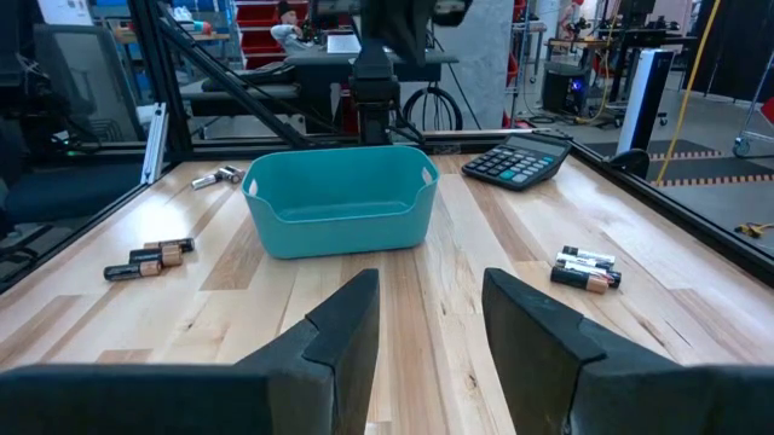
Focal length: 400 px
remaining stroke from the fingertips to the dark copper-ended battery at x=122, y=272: 0.247m
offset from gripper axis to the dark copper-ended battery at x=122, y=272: Left by 0.276m, then down by 0.126m
